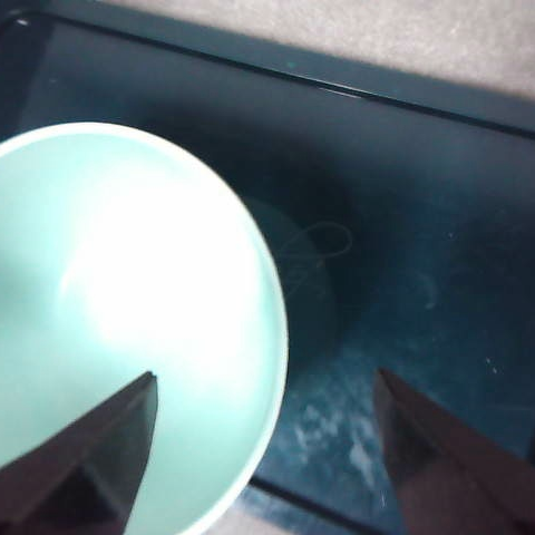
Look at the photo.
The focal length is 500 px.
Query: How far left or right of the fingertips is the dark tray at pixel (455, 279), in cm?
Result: Right 6.5 cm
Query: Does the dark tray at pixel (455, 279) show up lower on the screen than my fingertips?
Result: No
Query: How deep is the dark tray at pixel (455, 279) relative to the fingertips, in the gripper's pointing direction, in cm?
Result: 5.4 cm
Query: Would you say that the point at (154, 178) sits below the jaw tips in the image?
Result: No
